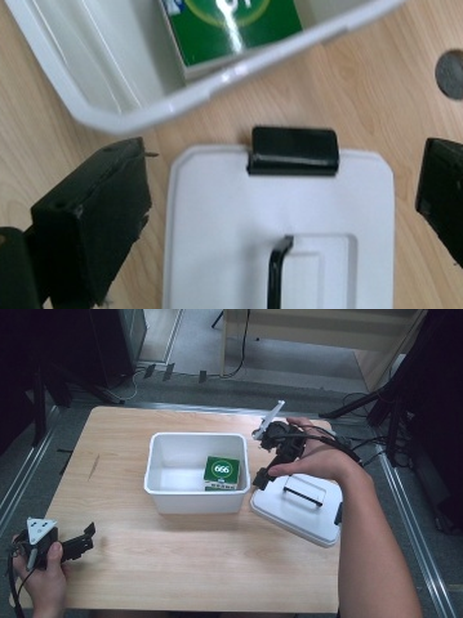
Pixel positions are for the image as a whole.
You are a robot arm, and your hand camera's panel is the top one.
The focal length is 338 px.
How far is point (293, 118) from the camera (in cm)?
28.4
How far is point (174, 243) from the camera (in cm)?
23.7
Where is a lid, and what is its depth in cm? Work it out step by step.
Position in the image: (277, 230)
Edges: (166, 224), (394, 224)
Span in pixels = 394 − 166 = 228 px
Actual span ≈ 17.6 cm
Depth = focal length × actual span ÷ span in pixels = 338 × 17.6 ÷ 228 = 26.1 cm
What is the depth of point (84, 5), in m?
0.26
